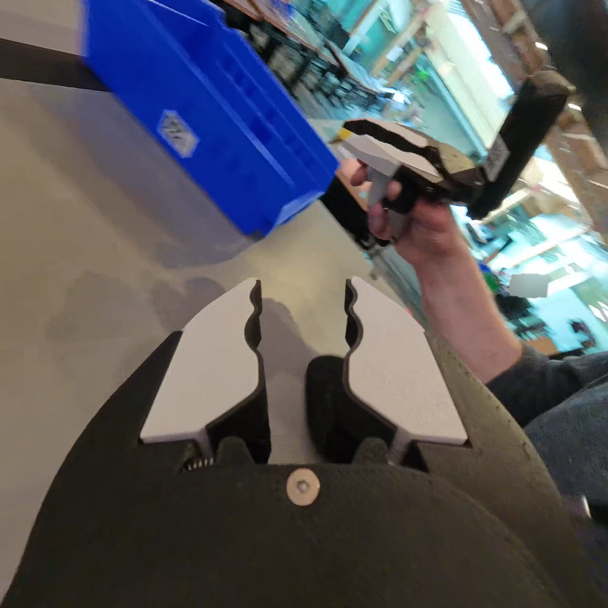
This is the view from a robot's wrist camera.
Behind point 287,244, at a greater camera distance, sits point 565,122, by 3.48 m.
Point 606,37 has a depth from the camera of 2.48 m.
From the camera's viewpoint, the closer of point 528,262 and point 602,107 is point 602,107.
The range from the camera to point 598,130 is 2.88 m.
The straight-line distance between point 606,37 and point 212,317 is 4.44 m.
The distance of point 598,130 from point 602,107 is about 0.23 m.
From where the picture was taken, point 212,317 is about 0.10 m away.
